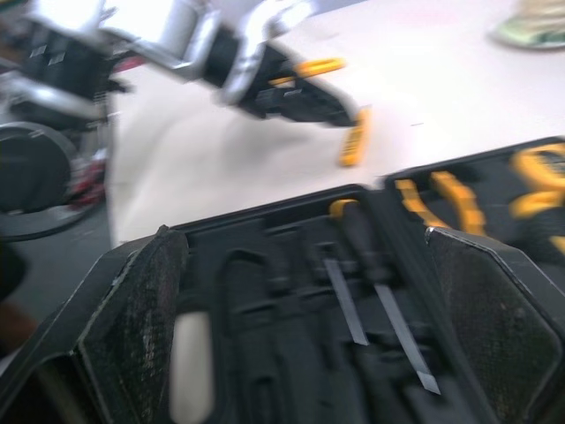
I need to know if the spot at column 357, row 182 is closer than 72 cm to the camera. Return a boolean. True
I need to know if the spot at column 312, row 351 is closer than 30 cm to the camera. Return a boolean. True
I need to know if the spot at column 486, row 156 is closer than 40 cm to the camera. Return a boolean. True
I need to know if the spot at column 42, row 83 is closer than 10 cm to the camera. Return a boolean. False
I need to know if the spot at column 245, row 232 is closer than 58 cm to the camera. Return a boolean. True
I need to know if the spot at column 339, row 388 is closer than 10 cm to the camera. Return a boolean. False
